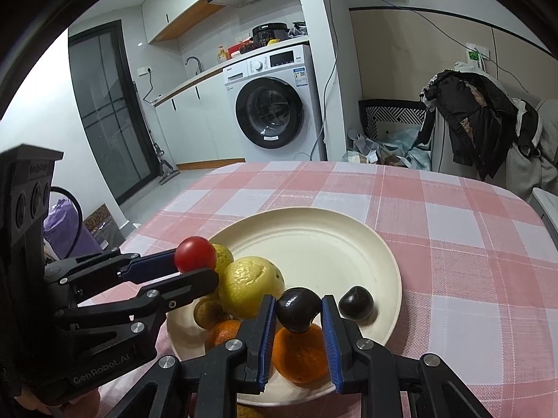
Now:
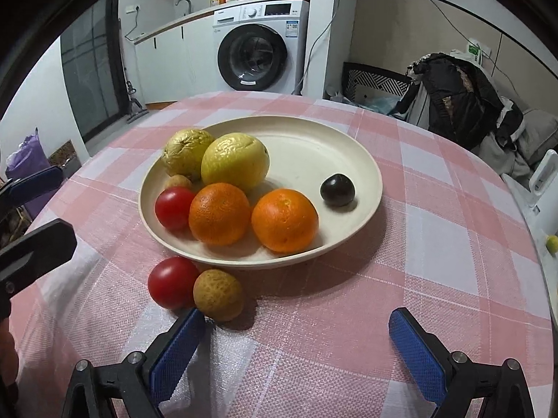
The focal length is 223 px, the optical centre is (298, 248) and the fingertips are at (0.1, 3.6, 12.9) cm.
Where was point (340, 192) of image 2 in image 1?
[358, 309]
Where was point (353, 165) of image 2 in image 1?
[373, 261]
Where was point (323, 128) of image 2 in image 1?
[340, 218]
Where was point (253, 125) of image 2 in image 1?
[271, 219]
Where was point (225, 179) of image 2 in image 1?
[241, 313]
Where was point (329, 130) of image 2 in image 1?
[346, 219]
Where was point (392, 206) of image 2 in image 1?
[417, 303]
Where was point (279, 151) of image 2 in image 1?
[299, 252]
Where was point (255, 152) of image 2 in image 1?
[265, 283]
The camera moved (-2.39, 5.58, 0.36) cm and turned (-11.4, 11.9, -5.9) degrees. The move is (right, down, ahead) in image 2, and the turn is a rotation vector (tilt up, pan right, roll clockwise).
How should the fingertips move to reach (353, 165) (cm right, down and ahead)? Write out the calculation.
Same point in image 1: (373, 261)
Lens distortion: too large to triangulate
Estimated depth ≈ 19.0 cm
Right of the camera ≈ 5.1 cm
Down from the camera ≈ -7.6 cm
Offset = (right, down, depth) - fingertips = (5.1, -7.6, 19.0) - (0.1, 3.6, 12.9) = (5.0, -11.2, 6.1) cm
Between the fingers? no
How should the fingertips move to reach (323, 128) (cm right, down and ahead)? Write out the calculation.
Same point in image 1: (340, 218)
Lens distortion: too large to triangulate
Estimated depth ≈ 21.0 cm
Right of the camera ≈ 2.7 cm
Down from the camera ≈ -12.7 cm
Offset = (right, down, depth) - fingertips = (2.7, -12.7, 21.0) - (0.1, 3.6, 12.9) = (2.6, -16.3, 8.1) cm
Between the fingers? no
